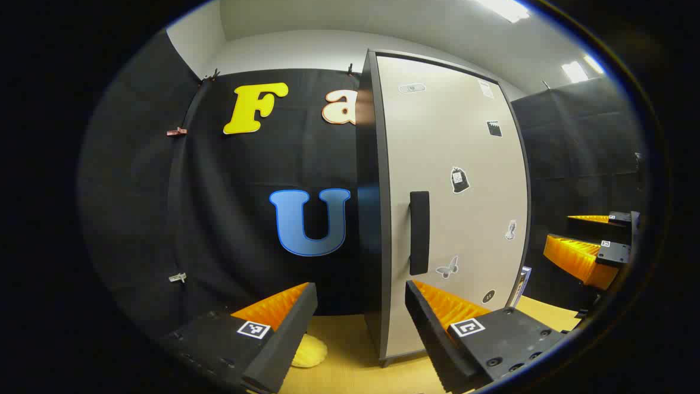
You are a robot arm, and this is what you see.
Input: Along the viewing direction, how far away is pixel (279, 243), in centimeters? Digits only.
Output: 70.5
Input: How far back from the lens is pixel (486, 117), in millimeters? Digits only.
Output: 289
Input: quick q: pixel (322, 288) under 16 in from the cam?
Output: No.
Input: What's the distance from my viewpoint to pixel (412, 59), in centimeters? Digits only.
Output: 30.0
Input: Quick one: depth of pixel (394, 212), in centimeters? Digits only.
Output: 28.5
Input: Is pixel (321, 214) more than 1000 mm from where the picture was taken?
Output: No.
